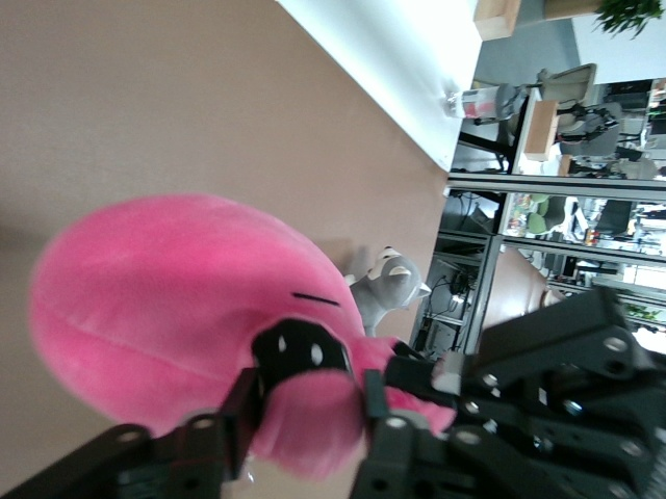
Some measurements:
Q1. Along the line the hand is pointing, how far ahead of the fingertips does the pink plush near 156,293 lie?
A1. 1.2 cm

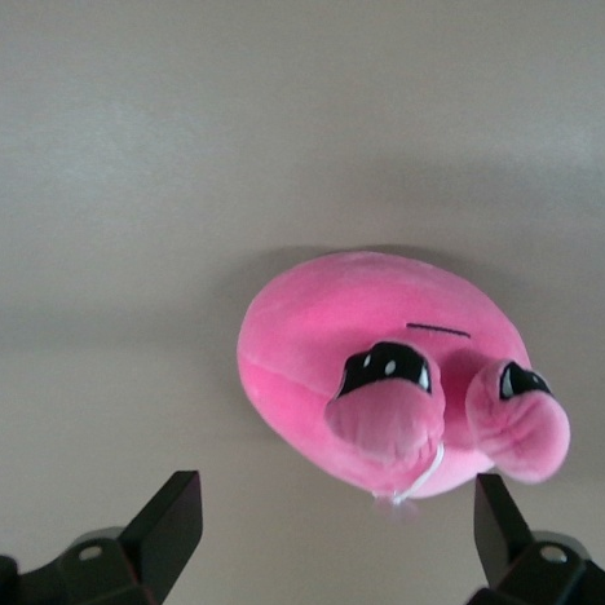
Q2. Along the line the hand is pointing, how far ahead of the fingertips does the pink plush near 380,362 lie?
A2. 6.1 cm

